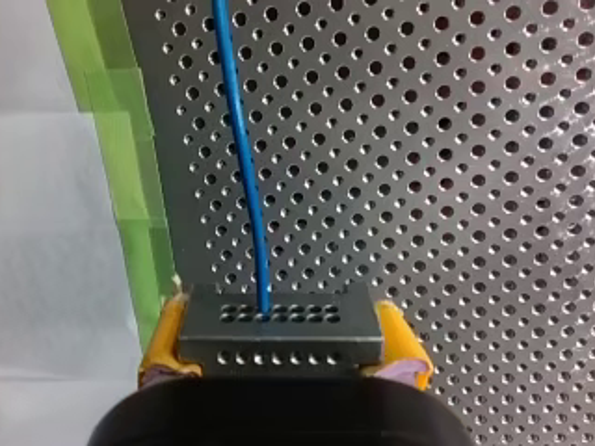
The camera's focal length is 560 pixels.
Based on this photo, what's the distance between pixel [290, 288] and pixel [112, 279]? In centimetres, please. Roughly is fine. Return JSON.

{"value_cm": 15}

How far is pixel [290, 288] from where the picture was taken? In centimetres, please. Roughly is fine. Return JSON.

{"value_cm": 43}

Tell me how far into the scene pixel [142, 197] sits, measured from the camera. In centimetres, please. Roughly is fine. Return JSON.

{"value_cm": 41}

